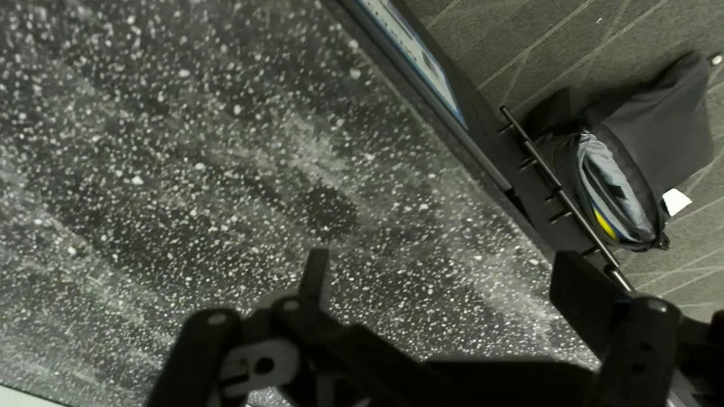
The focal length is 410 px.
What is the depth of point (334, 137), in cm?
20.3
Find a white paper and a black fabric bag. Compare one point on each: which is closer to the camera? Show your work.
White paper: pixel (677, 201), depth ~ 115.3 cm
Black fabric bag: pixel (624, 144), depth ~ 92.0 cm
Comparison: 92.0 < 115.3
Answer: black fabric bag
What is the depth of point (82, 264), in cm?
25.7
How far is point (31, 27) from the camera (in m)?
0.181
